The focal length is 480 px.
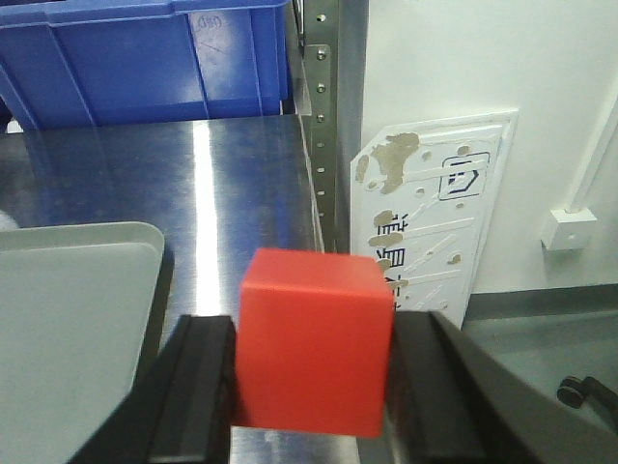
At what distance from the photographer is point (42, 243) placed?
0.39 m

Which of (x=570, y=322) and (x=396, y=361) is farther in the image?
(x=570, y=322)

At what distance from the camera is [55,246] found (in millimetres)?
394

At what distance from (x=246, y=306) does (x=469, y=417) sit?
0.151 ft

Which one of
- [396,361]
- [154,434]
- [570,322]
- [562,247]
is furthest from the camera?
[570,322]

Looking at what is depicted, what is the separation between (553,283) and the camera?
1.19 meters

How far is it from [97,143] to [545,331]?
46.85 inches

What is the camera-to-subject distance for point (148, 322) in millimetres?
323

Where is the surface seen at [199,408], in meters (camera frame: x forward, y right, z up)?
(0.080, -0.018, -0.032)

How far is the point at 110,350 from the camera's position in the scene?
323mm

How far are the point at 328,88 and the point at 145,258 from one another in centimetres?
41.2

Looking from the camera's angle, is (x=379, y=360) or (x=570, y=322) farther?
(x=570, y=322)

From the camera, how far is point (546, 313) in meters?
1.28

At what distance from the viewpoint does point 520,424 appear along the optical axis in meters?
0.07

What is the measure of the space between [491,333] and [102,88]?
1.11 metres

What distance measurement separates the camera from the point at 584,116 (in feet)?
2.89

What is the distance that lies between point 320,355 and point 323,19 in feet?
2.02

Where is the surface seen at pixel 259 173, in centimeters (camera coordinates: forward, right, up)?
(47.9, -5.1, 4.3)

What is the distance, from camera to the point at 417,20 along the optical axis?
73.7 cm

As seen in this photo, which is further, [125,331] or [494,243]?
[494,243]

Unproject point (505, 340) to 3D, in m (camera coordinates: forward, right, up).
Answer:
(1.254, 0.508, -0.325)

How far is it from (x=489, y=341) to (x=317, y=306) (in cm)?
128.6

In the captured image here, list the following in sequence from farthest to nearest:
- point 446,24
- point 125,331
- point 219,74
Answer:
point 446,24
point 219,74
point 125,331
